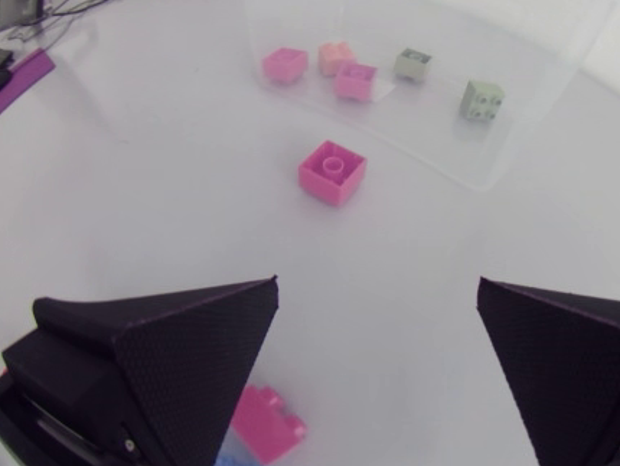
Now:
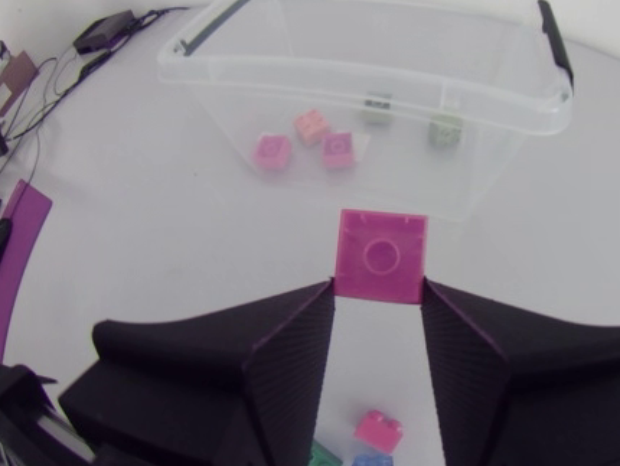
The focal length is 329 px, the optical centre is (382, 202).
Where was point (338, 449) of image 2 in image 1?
hidden
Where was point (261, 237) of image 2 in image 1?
[232, 140]
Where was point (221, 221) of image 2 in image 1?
[199, 116]
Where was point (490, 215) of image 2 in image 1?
[511, 205]
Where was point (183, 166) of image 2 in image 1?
[190, 66]
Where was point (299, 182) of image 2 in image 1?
[300, 104]
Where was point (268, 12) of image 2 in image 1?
out of view
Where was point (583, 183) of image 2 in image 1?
[617, 214]
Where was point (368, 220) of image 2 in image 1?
moved
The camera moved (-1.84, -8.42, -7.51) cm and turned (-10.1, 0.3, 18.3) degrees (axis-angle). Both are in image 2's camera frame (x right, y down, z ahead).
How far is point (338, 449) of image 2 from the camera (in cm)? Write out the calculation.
In image 1: hidden, so can't triangulate
Estimated depth ≈ 20.8 cm
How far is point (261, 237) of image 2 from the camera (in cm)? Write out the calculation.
In image 1: (232, 140)
Lens distortion: too large to triangulate
Estimated depth ≈ 30.5 cm
